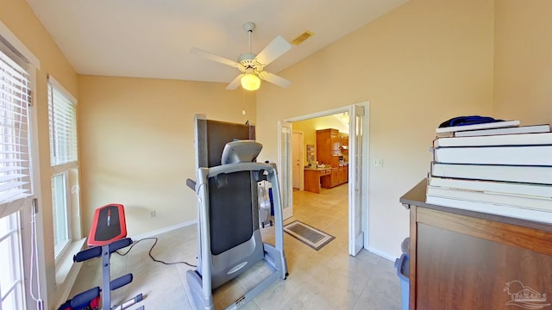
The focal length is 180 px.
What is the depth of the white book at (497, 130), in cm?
60.9
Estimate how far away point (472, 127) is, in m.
0.658
